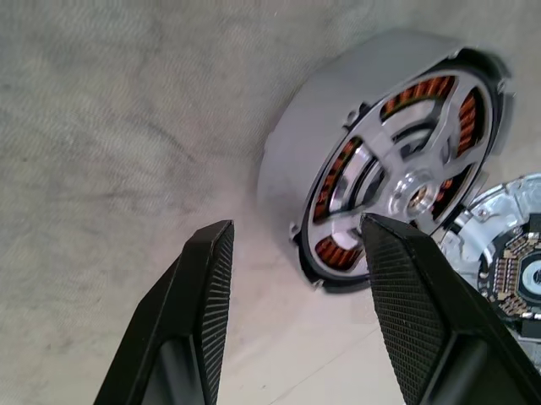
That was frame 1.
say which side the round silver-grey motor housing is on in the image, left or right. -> right
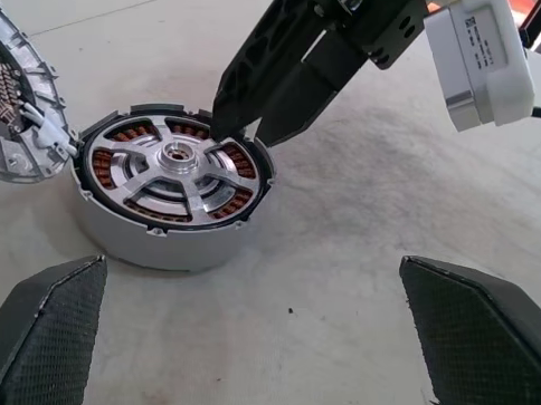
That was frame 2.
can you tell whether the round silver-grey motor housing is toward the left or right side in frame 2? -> left
